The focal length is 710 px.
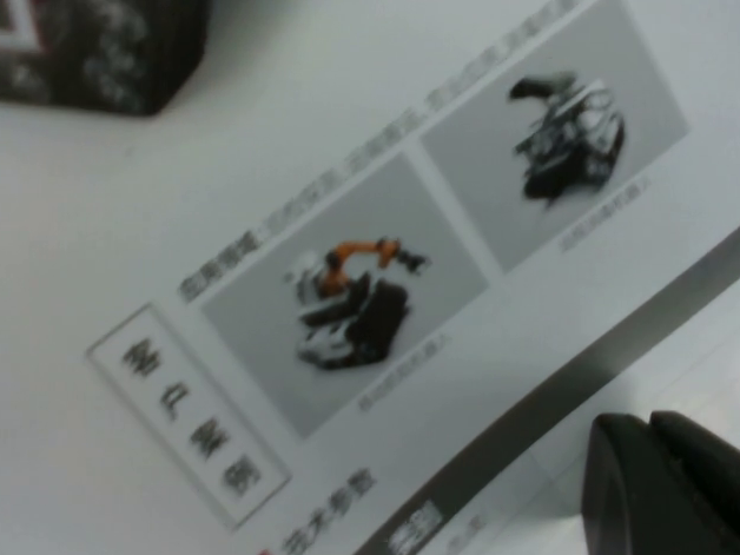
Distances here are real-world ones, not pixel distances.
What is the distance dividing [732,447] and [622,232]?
0.04 meters

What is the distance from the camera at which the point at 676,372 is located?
125mm

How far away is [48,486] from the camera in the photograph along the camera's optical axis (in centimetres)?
10.2

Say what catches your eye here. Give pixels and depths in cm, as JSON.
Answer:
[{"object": "printed paper", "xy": [345, 172], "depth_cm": 10.6}]

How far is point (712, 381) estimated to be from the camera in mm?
127

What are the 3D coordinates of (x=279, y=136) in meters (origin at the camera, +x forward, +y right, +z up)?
(0.104, -0.013, 0.021)

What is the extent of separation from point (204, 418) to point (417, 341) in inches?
1.37

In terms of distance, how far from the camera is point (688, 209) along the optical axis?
12.2cm

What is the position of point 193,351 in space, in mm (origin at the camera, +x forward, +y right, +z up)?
(104, -26, -11)

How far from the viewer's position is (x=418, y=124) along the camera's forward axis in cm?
10.8

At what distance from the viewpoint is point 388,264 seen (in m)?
0.11

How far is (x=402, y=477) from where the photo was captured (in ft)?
0.38

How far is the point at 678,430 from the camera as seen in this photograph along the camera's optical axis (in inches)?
4.04

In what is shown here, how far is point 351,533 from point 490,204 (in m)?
0.06

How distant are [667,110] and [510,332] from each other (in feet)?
0.15
